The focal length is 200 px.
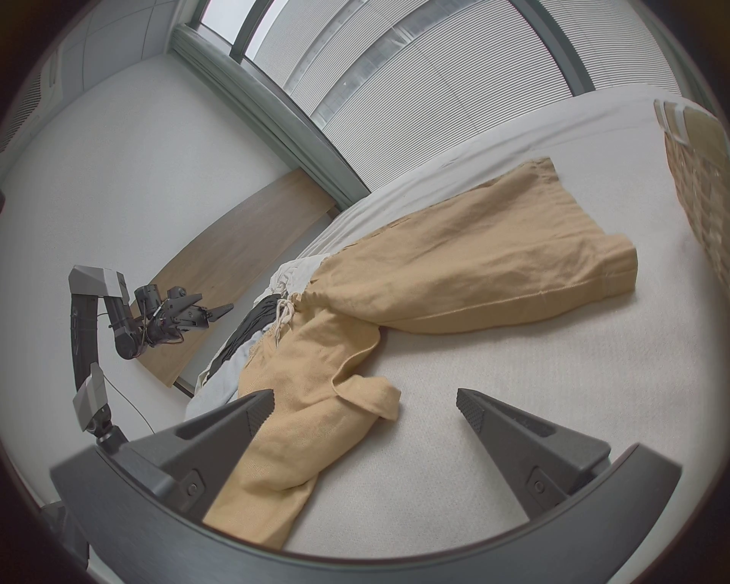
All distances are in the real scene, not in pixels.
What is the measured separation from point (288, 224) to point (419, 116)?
3.155 feet

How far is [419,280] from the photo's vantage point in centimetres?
14.2

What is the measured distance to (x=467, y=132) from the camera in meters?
0.740

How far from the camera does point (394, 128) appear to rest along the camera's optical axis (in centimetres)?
90.0

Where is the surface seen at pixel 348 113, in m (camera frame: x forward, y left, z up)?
(0.939, 0.105, 1.086)

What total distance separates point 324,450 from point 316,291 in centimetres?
17.8

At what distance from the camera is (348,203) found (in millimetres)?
1319

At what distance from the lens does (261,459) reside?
0.362 feet

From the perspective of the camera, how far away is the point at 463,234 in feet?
0.601

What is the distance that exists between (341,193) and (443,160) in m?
0.829

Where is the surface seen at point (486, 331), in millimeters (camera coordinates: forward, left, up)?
(107, -74, -24)

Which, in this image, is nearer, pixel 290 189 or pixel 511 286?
pixel 511 286

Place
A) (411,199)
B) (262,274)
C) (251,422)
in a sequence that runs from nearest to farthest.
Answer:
(251,422)
(411,199)
(262,274)

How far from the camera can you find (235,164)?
996mm

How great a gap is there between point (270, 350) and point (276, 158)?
1442 mm

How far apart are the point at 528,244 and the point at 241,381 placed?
42.7 centimetres

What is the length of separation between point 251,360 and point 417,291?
1.236 ft

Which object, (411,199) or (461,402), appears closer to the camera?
(461,402)

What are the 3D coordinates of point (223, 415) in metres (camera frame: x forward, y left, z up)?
(0.055, 0.052, -0.045)

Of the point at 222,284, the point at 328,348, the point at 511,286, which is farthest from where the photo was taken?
the point at 222,284

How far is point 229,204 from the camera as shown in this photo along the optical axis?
0.962 m

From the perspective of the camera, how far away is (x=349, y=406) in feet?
0.383

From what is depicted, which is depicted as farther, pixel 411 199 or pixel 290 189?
pixel 290 189
